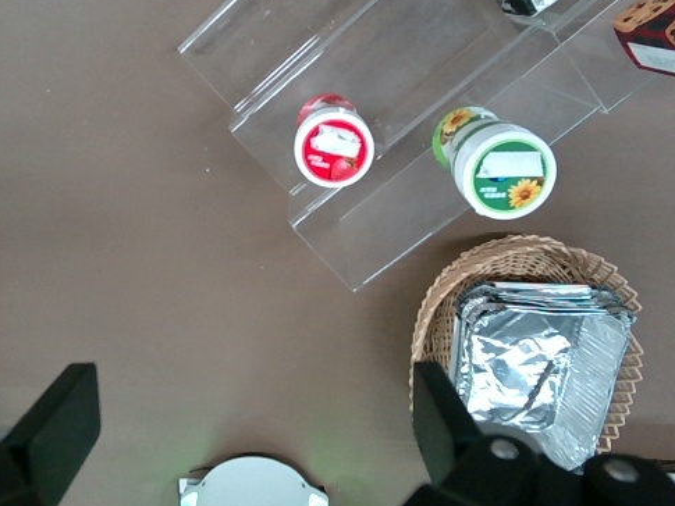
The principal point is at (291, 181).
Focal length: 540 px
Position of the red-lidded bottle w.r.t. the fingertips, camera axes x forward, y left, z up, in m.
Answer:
[0.212, -0.038, 0.077]
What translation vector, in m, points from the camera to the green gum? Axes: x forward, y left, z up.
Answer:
[0.305, -0.122, 0.008]
